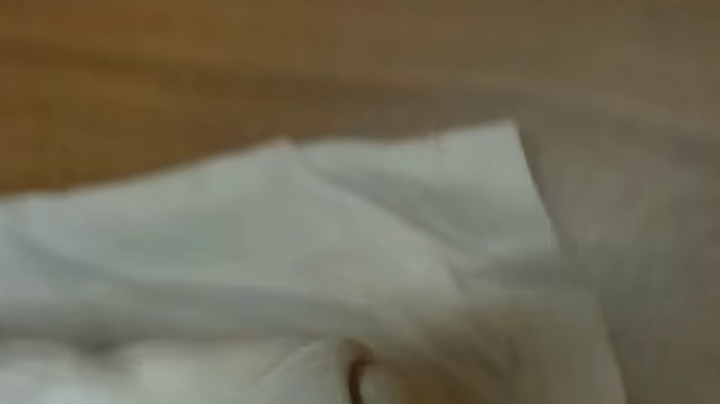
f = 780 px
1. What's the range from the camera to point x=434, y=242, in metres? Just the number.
0.285
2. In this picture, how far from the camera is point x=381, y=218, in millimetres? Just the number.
290
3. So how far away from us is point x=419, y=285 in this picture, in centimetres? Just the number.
28.4
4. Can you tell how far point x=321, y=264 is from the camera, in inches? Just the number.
11.5
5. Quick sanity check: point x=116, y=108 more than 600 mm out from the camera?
nope
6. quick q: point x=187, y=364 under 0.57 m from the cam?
yep
